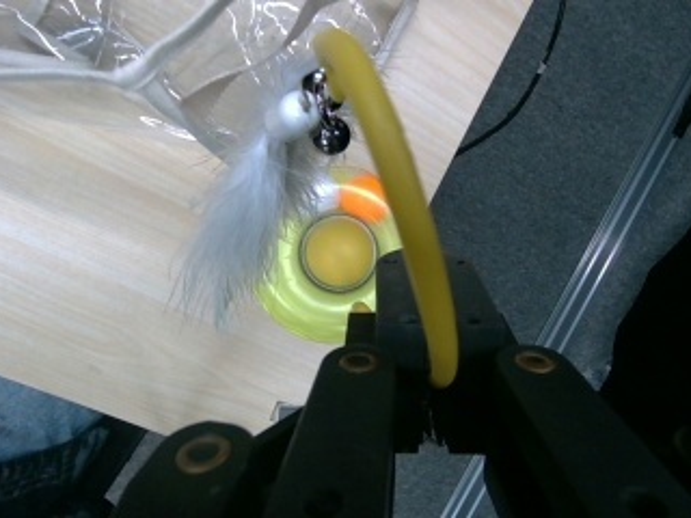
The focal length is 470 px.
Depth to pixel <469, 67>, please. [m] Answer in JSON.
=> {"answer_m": 0.416}
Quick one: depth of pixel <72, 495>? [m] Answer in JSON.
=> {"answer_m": 0.498}
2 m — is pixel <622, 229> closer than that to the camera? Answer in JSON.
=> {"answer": true}
